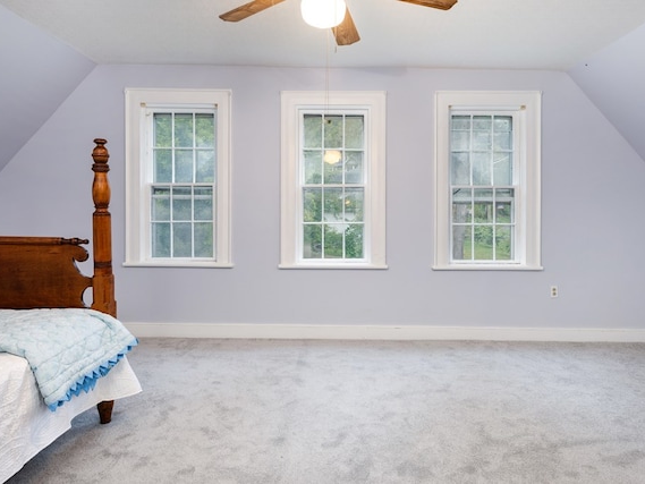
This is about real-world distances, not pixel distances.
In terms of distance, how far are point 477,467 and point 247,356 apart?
1892mm

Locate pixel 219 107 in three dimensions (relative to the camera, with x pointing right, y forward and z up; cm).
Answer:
(-92, 360, 121)

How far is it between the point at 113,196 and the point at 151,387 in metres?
1.88

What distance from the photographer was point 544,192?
11.6 ft

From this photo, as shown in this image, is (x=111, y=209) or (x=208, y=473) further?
(x=111, y=209)

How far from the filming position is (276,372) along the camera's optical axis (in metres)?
2.79

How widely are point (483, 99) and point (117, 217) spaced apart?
3.45 metres

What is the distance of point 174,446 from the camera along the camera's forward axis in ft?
6.10

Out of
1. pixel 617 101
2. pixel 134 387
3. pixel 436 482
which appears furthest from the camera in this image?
pixel 617 101

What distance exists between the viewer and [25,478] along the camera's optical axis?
1.63 metres

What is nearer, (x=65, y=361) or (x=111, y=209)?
(x=65, y=361)

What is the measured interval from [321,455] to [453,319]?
2.18 metres

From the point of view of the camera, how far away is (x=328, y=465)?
5.61 ft

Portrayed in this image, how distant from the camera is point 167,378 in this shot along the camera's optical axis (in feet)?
8.83

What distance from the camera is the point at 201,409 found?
2232 mm

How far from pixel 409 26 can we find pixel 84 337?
2784 mm

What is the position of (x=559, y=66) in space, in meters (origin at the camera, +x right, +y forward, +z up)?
(2.05, 3.43, 1.52)

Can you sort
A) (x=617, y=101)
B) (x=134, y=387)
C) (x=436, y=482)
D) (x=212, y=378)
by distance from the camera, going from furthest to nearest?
(x=617, y=101), (x=212, y=378), (x=134, y=387), (x=436, y=482)

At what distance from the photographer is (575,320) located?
3.54 meters

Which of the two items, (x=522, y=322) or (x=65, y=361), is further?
(x=522, y=322)

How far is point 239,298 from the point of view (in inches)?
143

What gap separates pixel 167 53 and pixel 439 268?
296 cm

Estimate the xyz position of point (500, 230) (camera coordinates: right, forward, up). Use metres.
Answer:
(1.65, 3.68, 0.10)
